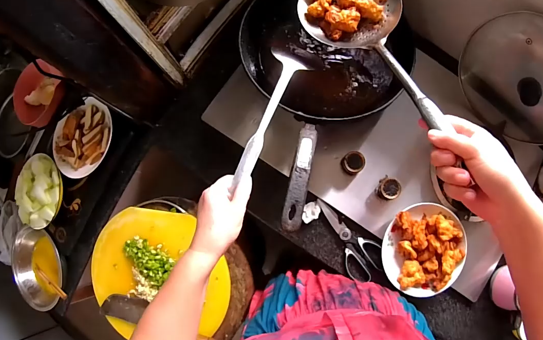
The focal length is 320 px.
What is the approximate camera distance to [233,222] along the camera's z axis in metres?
0.387

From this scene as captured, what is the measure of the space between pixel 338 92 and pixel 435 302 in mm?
494

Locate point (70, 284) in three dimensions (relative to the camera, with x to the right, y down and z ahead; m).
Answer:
(-0.538, 0.290, 0.674)

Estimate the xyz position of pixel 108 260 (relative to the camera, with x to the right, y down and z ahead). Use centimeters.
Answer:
(-39.3, 20.9, 66.3)

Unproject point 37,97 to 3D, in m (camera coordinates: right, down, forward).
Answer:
(-0.702, -0.228, 0.740)

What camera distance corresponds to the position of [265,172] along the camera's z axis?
1.017m

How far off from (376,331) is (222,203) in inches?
9.49

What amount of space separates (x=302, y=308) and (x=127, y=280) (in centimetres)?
45.0

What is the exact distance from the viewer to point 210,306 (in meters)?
0.641

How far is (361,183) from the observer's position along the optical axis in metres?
0.660

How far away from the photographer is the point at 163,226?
674mm

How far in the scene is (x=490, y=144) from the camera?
24.6 centimetres

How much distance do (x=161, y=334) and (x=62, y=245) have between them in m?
0.479

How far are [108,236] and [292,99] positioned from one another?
0.526 m

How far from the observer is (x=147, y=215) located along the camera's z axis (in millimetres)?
677

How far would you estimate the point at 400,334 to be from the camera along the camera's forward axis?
0.890ft

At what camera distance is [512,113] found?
62.8cm

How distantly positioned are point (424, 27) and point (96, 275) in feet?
3.169
